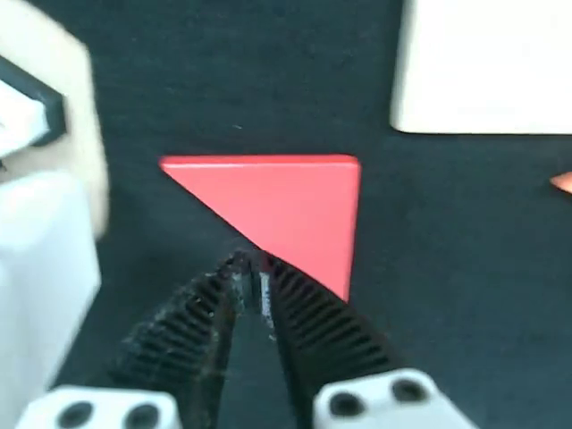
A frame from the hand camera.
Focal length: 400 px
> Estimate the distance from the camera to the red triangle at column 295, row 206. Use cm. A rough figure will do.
approximately 15 cm
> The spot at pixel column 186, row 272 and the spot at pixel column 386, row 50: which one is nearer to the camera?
the spot at pixel column 386, row 50
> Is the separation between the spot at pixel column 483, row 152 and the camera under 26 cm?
yes
